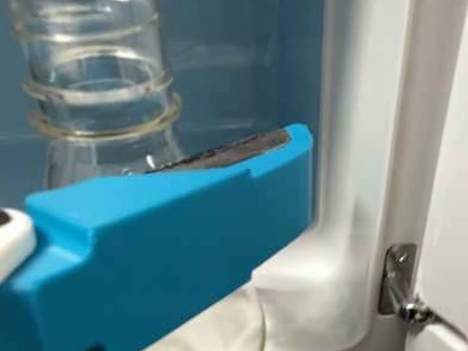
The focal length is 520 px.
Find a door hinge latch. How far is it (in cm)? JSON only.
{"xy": [401, 300], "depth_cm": 19.4}
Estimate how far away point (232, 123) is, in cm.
36.6
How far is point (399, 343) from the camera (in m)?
0.223
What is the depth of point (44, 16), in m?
0.122
